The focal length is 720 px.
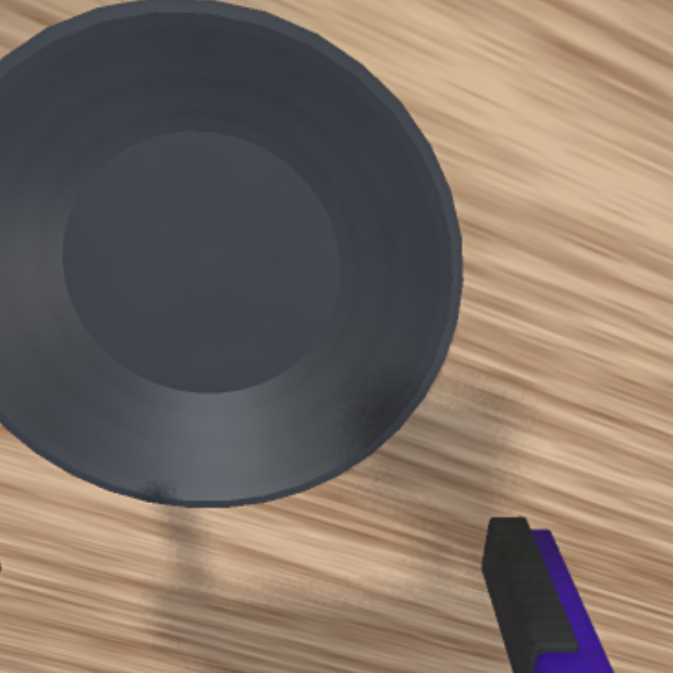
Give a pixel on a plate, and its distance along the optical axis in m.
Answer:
(191, 252), 0.214 m

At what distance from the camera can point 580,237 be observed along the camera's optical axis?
0.742 feet

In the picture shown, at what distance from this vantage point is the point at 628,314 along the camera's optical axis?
0.784ft

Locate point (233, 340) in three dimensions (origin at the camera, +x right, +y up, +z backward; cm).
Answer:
(-3.3, -0.1, -22.8)

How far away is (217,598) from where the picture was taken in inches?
11.11

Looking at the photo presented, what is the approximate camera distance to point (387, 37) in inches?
7.77

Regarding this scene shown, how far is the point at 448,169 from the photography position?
0.214m

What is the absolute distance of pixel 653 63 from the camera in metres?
0.206

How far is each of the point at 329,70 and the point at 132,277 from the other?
0.085 meters

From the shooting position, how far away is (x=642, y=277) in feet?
0.766

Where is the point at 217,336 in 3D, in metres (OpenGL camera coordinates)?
(-0.038, 0.000, -0.227)

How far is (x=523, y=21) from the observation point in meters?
0.198
